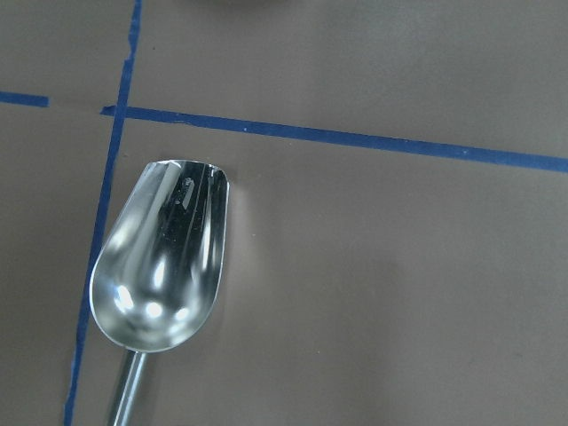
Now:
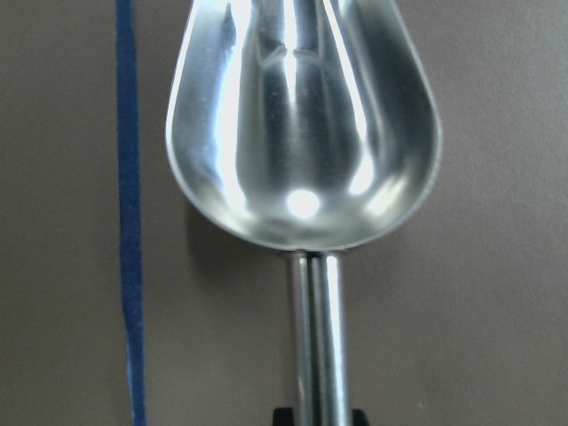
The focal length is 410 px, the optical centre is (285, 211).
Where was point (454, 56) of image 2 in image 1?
[279, 242]
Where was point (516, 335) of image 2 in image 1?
[265, 408]
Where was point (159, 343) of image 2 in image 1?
[90, 354]
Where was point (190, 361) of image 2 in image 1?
[102, 367]
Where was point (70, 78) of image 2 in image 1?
[76, 201]
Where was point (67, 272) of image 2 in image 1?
[56, 304]
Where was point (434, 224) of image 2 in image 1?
[239, 335]
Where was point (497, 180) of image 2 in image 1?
[281, 321]
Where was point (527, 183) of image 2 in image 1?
[297, 327]
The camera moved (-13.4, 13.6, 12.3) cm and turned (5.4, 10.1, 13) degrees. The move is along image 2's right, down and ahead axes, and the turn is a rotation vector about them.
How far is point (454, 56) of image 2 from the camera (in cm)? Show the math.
In image 1: (279, 242)
Lens distortion: small
Corrected for the turn = (279, 242) rotated by (-5.4, -10.1, -13) degrees = (218, 291)
Shift in x = 218 - 454 = -236 px
Pixels from centre = 218 - 285 = -67 px
Depth = (focal length * move right - pixels from centre * move ahead) / shift = (410 * (-13.4) - (-67) * 12.3) / (-236) = (-5494 - (-824.1)) / (-236) = -4669.9 / (-236) = 19.8 cm
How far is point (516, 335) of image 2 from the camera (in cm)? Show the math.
In image 1: (265, 408)
Lens distortion: small
Corrected for the turn = (265, 408) rotated by (-5.4, -10.1, -13) degrees = (242, 469)
Shift in x = 242 - 516 = -274 px
Pixels from centre = 242 - 285 = -43 px
Depth = (focal length * move right - pixels from centre * move ahead) / shift = (410 * (-13.4) - (-43) * 12.3) / (-274) = (-5494 - (-528.9)) / (-274) = -4965.1 / (-274) = 18.1 cm
